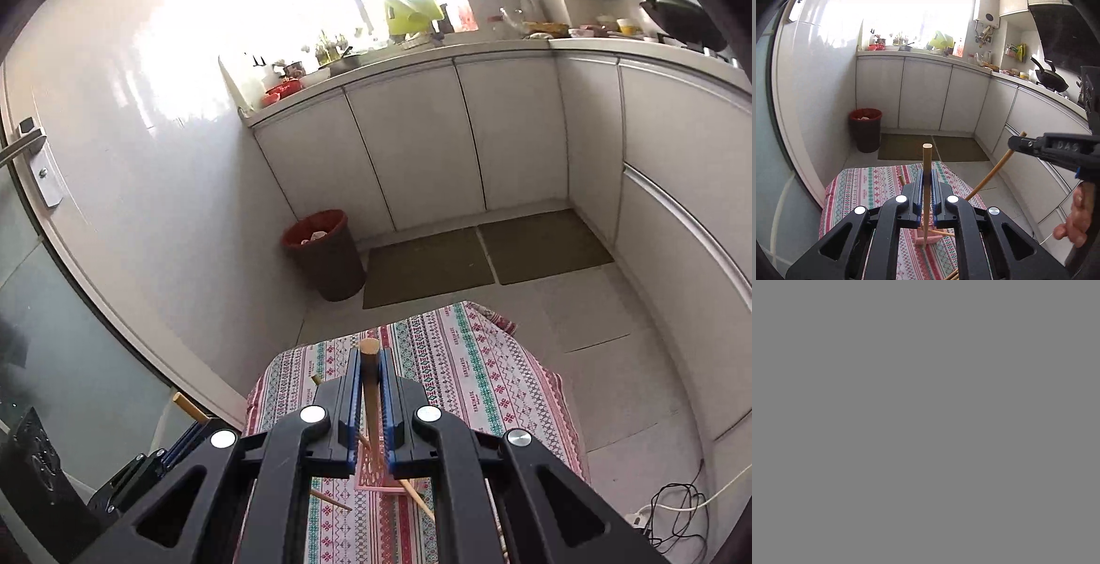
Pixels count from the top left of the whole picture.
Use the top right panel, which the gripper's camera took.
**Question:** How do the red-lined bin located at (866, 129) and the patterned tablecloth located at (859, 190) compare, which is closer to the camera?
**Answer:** patterned tablecloth

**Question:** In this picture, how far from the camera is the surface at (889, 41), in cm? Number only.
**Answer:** 118.5

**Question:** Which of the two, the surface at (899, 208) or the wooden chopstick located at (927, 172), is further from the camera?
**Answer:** wooden chopstick located at (927, 172)

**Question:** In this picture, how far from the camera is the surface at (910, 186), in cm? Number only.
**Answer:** 9.8

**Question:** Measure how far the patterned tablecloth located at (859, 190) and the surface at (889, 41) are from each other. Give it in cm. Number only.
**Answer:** 156.7

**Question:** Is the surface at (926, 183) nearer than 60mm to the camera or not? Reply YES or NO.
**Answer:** NO

